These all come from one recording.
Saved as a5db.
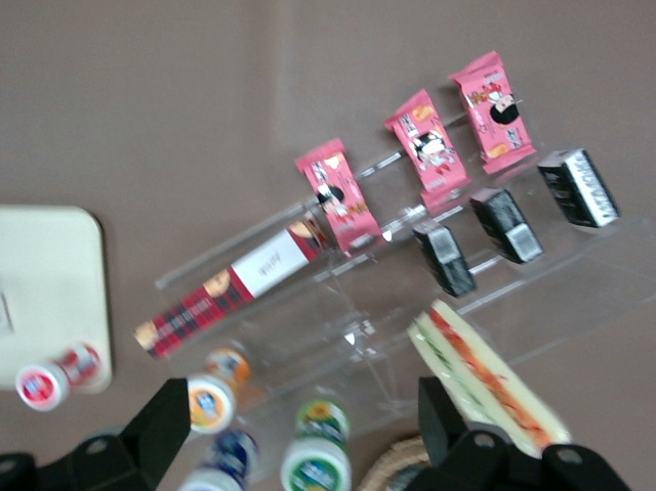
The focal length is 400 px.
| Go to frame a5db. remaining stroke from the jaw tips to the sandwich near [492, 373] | 16 cm. |
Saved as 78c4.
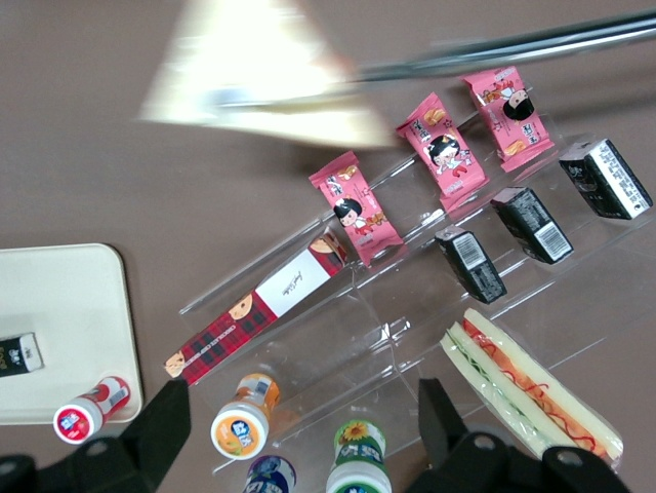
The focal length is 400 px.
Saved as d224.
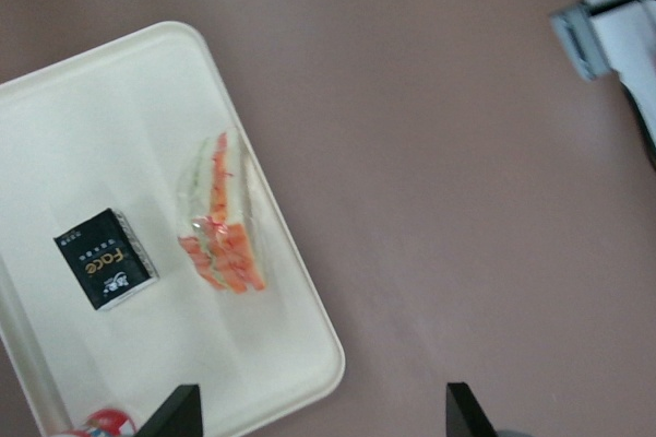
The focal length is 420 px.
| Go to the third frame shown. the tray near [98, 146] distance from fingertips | 36 cm. |
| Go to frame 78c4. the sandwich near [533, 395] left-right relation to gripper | Right. |
